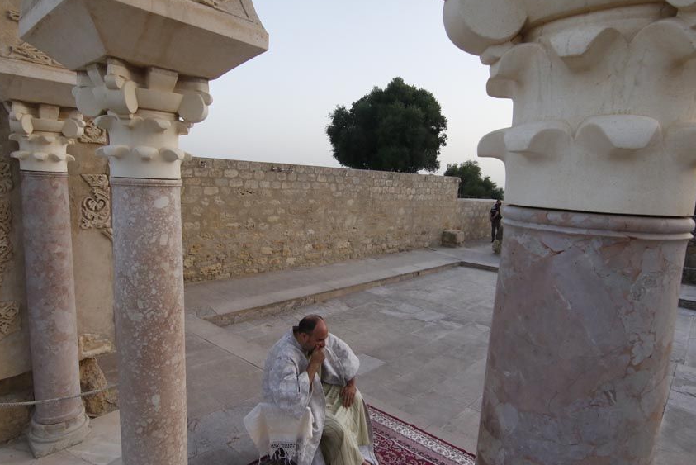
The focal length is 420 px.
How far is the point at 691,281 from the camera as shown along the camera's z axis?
30.3ft

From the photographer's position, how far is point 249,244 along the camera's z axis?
7.85 meters

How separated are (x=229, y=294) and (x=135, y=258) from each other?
5.14 m

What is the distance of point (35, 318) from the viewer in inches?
111

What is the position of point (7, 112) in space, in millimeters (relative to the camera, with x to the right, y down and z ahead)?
(-2224, -779, 2747)

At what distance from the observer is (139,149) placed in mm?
1680

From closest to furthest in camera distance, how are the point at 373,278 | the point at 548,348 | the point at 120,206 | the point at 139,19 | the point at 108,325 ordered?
the point at 548,348 < the point at 139,19 < the point at 120,206 < the point at 108,325 < the point at 373,278

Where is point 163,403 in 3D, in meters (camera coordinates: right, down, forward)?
(-0.82, 0.76, 1.85)

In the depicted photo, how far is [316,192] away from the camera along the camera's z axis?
8.95 metres

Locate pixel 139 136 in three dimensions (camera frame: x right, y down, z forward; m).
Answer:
(-0.85, -0.39, 1.71)

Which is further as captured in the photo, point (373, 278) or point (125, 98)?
point (373, 278)

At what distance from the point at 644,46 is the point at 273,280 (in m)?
7.25

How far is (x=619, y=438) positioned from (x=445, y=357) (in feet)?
14.4

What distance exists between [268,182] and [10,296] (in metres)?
5.38

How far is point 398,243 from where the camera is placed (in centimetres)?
1149

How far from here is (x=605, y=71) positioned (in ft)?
2.86

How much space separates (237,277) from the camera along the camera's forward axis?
7.71 m

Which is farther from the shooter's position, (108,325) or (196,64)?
(108,325)

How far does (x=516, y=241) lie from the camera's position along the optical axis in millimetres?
997

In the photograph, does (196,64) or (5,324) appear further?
(5,324)

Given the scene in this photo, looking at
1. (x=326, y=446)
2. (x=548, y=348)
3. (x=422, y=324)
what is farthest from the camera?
(x=422, y=324)

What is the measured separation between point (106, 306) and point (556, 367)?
3.55 meters

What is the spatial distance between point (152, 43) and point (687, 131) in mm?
1676
